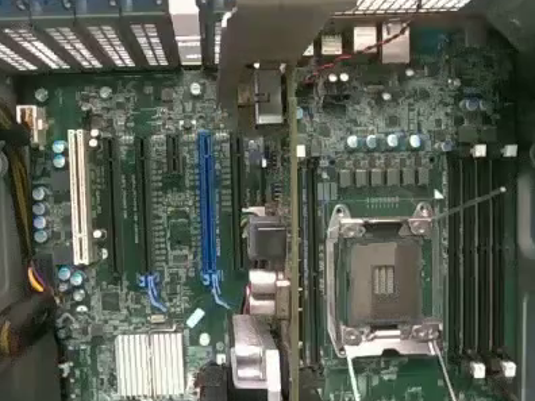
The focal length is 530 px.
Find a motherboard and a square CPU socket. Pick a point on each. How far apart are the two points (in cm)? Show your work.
Motherboard: at (150, 185), depth ≈ 35.7 cm
Square CPU socket: at (384, 282), depth ≈ 36.1 cm
Gap across the image ≈ 17.1 cm
Depth gap = 36.1 − 35.7 = 0.4 cm
Total distance = √(gap across the image² + depth gap²) = √(17.1² + 0.4²) = 17.1 cm
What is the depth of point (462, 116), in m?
0.36
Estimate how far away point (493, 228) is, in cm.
36.0
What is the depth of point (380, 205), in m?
0.36
